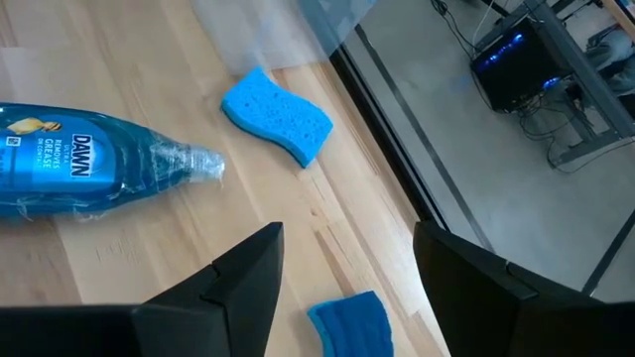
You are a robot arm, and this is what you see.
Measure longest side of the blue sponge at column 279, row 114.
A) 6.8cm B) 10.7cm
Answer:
B) 10.7cm
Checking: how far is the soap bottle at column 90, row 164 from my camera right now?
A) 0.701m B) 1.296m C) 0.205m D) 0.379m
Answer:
C) 0.205m
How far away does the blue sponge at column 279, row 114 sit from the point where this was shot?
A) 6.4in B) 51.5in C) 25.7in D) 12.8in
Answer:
D) 12.8in
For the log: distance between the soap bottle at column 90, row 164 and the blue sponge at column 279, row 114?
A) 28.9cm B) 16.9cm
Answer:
B) 16.9cm
